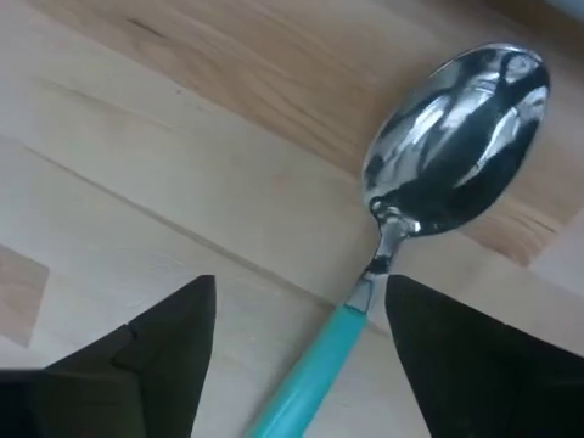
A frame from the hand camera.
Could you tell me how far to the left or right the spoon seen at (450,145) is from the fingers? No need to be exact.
Something like 0.04 m right.

